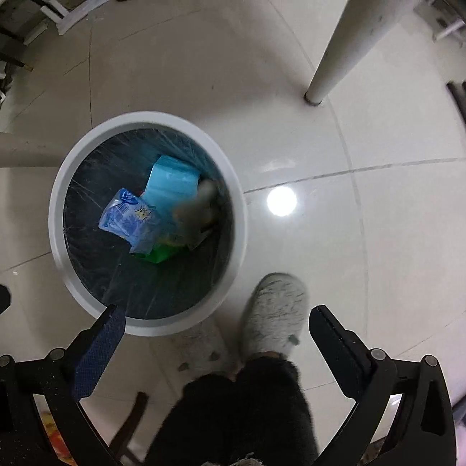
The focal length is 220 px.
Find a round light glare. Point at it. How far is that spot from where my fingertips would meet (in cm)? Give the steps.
Where the fingertips would meet: pixel (217, 305), depth ≈ 12.9 cm
Round light glare: pixel (281, 201), depth ≈ 32.2 cm
Ahead = object depth - fingertip depth = 32.2 - 12.9 = 19.3 cm
Right of the fingertips ≈ 9.9 cm
Down from the fingertips ≈ -10.2 cm
Straight-line distance = √(ahead² + right² + down²) = √(19.3² + 9.9² + (-10.2)²) = 24.0 cm
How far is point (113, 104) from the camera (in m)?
0.321
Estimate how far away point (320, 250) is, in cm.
32.8
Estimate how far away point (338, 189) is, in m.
0.307
